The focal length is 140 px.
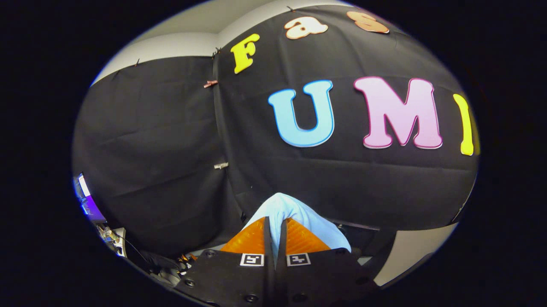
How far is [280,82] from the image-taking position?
1.931ft

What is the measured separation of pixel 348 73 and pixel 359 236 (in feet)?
2.939

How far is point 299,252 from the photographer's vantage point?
0.241 feet

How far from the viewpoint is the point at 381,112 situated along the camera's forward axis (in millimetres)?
377

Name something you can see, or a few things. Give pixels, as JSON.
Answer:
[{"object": "lit screen", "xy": [83, 196]}]

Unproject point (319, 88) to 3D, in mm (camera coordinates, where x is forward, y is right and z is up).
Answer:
(493, 174, 340)

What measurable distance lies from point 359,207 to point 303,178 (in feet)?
1.066

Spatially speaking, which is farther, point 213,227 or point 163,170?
point 213,227

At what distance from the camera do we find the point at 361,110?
0.427 m

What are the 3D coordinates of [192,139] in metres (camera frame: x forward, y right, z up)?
(0.833, -0.588, 0.159)

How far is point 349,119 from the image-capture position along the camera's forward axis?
1.534 feet

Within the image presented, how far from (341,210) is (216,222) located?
941mm

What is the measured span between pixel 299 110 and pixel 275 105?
0.139 meters

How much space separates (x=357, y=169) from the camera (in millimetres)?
508

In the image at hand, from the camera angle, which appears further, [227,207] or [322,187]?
[227,207]

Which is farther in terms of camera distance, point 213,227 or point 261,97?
point 213,227

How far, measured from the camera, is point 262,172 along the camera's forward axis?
856 millimetres

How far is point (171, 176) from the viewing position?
0.725m
